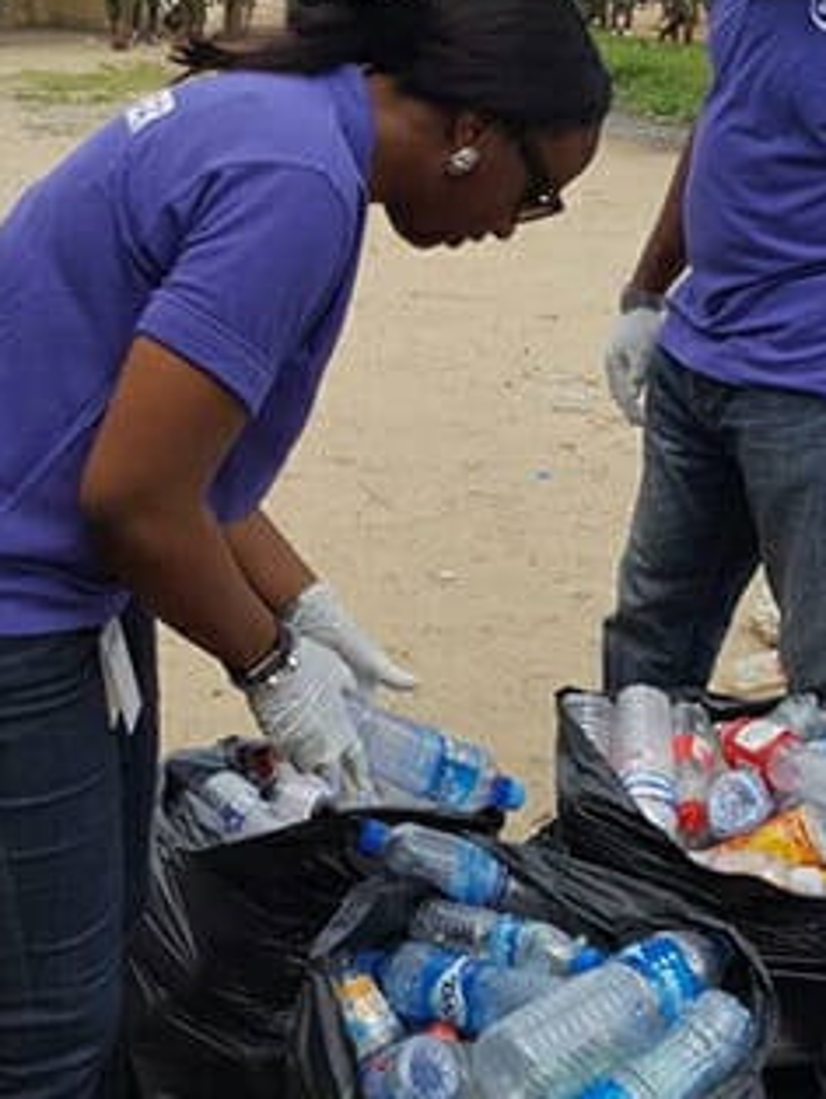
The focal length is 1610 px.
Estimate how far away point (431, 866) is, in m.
2.229
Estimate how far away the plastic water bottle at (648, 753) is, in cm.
246.9
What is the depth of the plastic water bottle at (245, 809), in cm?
243.8
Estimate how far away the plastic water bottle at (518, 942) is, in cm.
218.4
